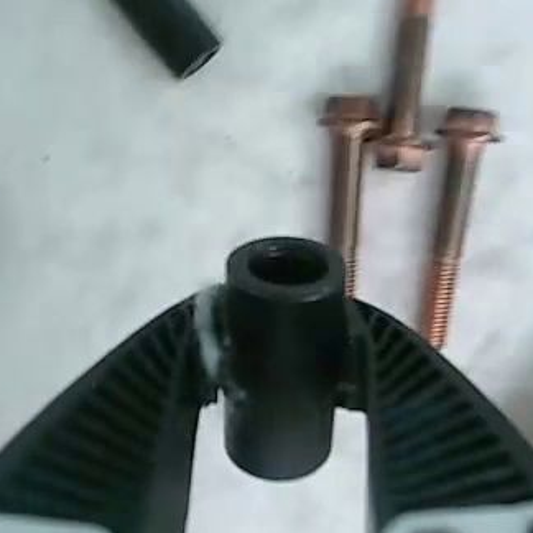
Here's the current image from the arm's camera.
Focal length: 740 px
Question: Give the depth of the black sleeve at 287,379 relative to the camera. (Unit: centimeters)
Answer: about 11.4 centimeters

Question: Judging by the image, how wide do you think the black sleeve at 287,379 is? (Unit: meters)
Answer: about 0.023 meters

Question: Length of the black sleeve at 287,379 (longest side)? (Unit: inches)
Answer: about 1.6 inches

